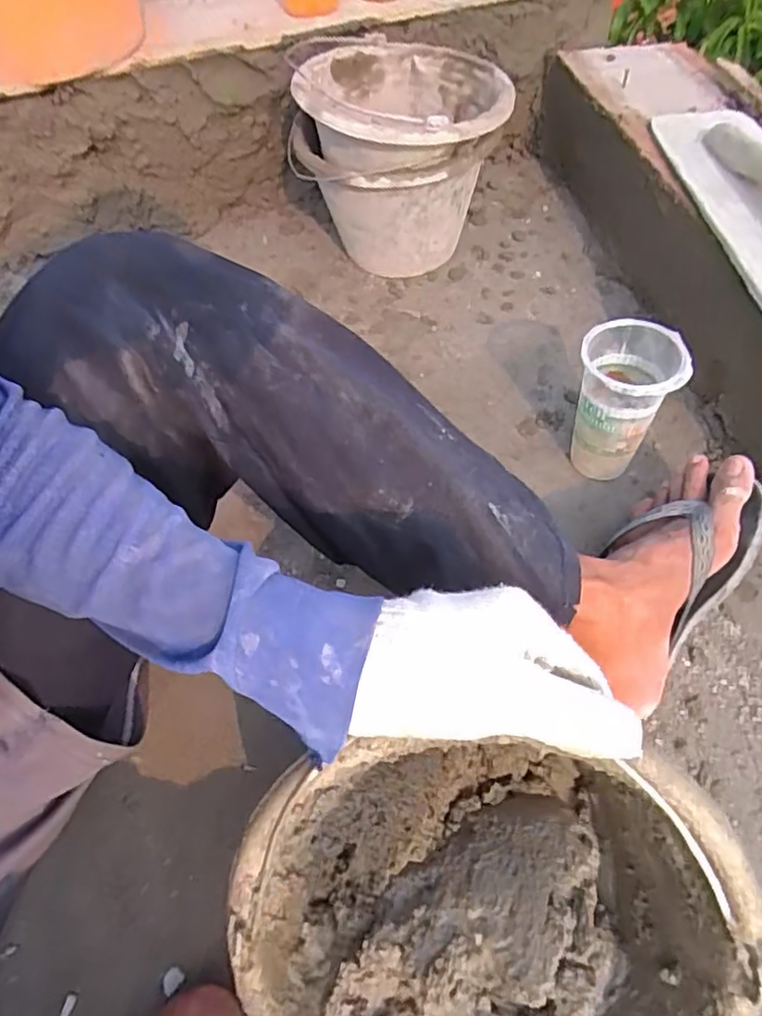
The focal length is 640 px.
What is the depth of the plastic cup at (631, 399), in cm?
64.9
